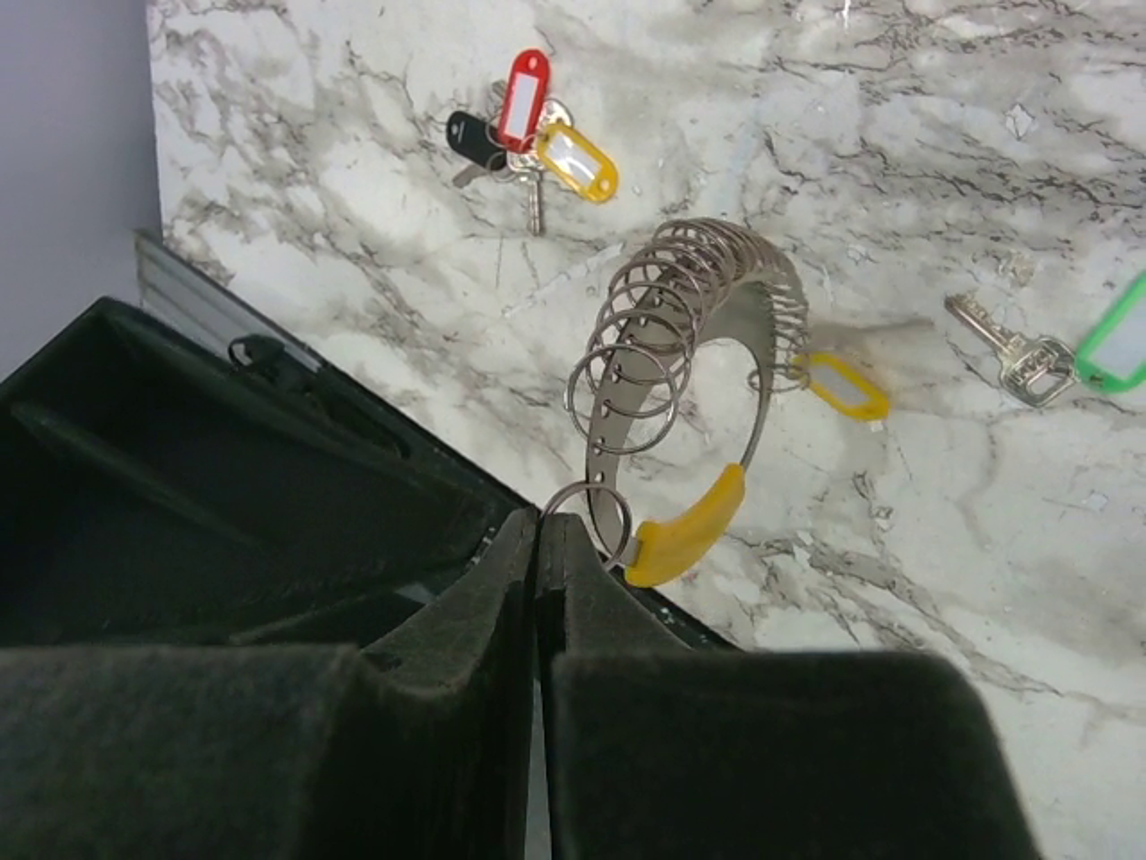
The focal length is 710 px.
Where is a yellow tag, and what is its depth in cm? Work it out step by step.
Position in the image: (566, 151)
Endpoints: (539, 129), (613, 192)
Apparent size = sqrt((613 - 539)**2 + (192 - 129)**2) = 97 px
Real size ~ 5.0 cm
Distance from the camera = focal length * real size / apparent size = 710 * 5.0 / 97 = 36.6 cm
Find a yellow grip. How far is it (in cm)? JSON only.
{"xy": [670, 547], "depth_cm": 18.6}
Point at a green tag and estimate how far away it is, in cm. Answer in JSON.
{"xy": [1112, 357], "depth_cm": 24.3}
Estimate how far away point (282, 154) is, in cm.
49.3
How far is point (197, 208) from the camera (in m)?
0.584
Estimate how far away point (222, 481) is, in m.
0.123
